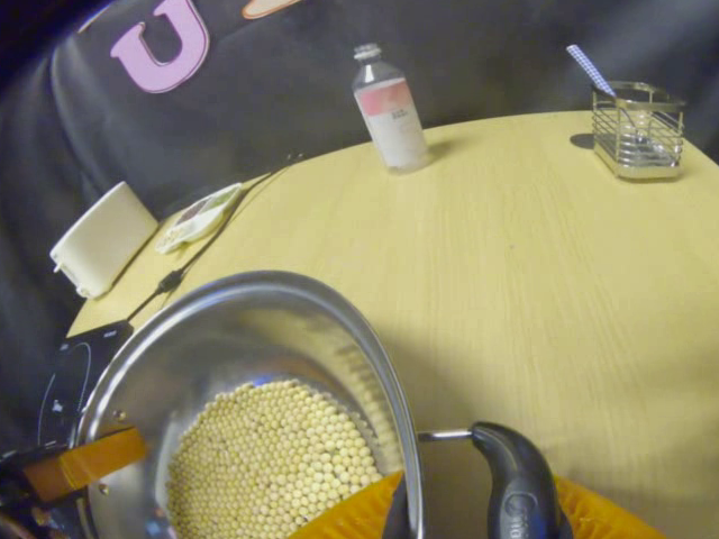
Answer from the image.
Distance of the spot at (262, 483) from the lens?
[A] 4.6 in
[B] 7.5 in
B
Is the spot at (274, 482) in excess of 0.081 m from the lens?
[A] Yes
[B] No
A
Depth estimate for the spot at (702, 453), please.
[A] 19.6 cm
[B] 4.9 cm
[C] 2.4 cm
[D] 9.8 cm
D
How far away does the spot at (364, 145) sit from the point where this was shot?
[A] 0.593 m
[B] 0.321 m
A
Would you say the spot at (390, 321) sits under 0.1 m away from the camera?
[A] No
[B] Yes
A
